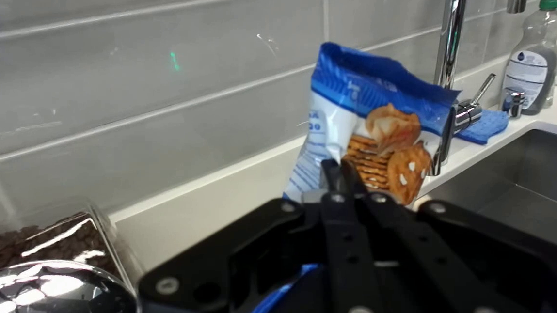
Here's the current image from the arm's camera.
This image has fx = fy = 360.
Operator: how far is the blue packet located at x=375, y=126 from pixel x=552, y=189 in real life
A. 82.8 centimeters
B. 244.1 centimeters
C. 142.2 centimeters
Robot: A.
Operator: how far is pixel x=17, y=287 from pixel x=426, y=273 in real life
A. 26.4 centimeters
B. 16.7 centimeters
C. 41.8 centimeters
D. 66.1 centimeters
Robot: A.
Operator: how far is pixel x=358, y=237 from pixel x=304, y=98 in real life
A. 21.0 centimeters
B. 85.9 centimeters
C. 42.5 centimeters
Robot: C.
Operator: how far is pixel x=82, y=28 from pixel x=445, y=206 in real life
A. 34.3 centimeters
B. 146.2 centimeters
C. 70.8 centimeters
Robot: A.
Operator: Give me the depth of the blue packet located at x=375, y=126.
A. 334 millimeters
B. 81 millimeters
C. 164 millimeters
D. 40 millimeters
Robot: C.
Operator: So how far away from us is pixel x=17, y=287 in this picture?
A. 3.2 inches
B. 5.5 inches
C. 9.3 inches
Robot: C.
